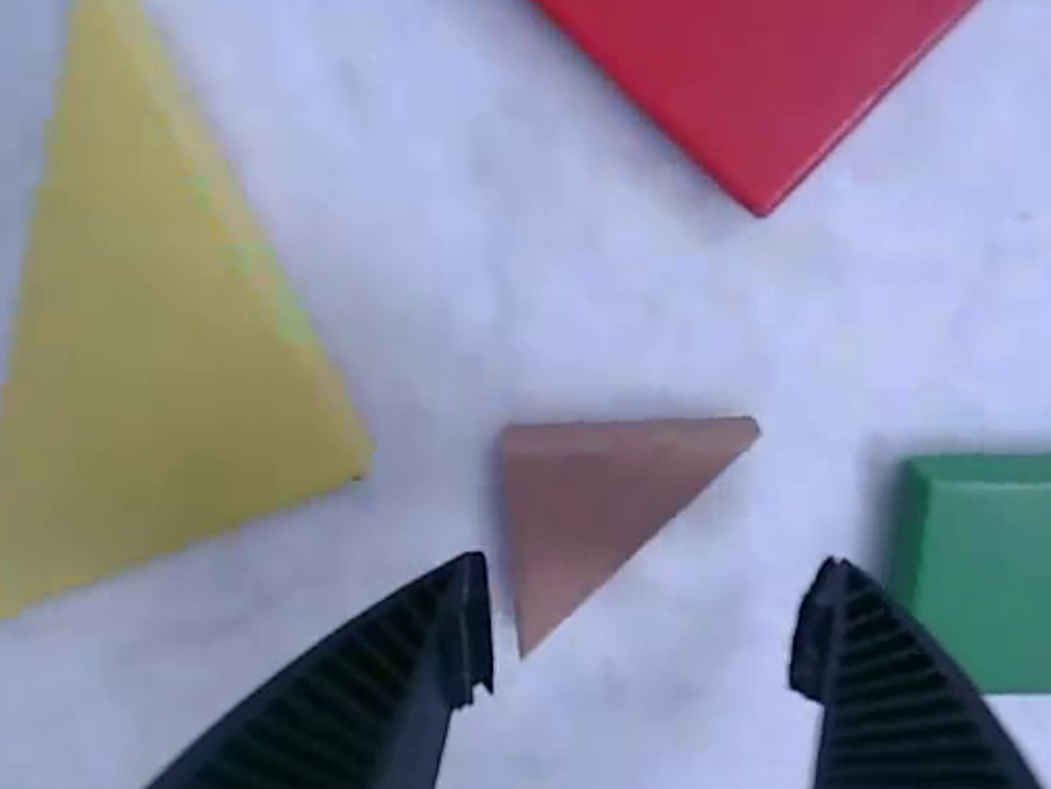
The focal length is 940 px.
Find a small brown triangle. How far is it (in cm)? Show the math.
Position in the image: (590, 498)
Edges: (531, 422), (644, 544)
Apparent span = √((644 - 531)² + (544 - 422)²) = 166 px
Real span ≈ 2.3 cm
Distance = focal length · real span / apparent span = 940 · 2.3 / 166 = 13.0 cm
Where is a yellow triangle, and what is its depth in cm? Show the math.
Position in the image: (146, 346)
Edges: (21, 286), (318, 339)
Apparent span = √((318 - 21)² + (339 - 286)²) = 302 px
Real span ≈ 4.0 cm
Distance = focal length · real span / apparent span = 940 · 4.0 / 302 = 12.5 cm
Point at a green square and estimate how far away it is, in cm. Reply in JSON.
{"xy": [1039, 569], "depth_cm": 12.5}
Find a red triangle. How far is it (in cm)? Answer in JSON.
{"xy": [764, 34], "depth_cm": 10.3}
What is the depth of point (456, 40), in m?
0.11
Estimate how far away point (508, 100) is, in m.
0.11
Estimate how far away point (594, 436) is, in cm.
12.5
